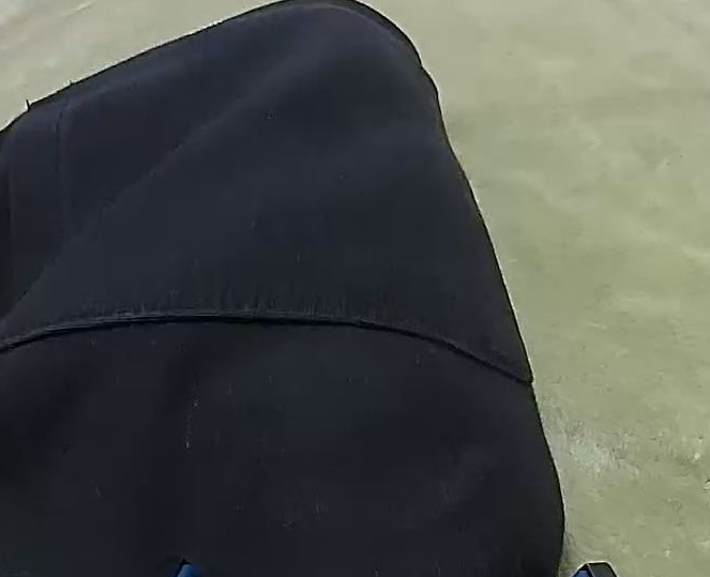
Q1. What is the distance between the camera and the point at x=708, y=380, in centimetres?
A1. 16.6 cm

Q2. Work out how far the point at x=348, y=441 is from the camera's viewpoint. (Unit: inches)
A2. 5.0 in

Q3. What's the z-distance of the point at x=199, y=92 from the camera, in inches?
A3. 7.6 in

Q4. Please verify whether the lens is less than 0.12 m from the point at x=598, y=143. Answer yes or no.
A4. no

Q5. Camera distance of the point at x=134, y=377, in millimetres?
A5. 140 mm

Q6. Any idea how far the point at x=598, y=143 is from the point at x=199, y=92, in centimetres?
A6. 15.6 cm

